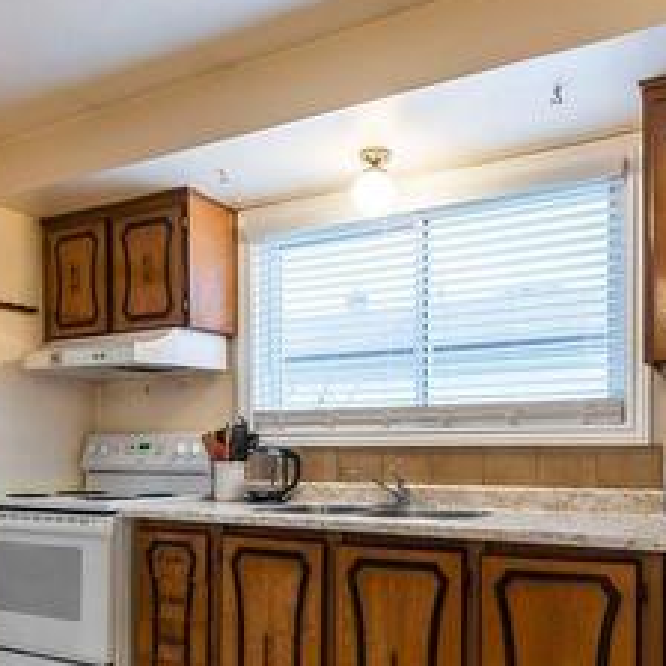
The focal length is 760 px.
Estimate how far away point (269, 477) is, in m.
3.285
